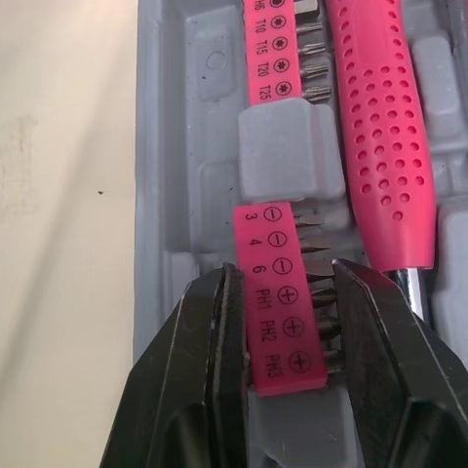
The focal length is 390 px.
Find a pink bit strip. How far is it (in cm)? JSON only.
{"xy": [279, 335], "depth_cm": 8.9}
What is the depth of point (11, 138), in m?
0.157
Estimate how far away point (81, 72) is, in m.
0.154
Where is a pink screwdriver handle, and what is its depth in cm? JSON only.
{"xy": [375, 137], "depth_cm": 10.3}
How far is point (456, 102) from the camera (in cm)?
10.5
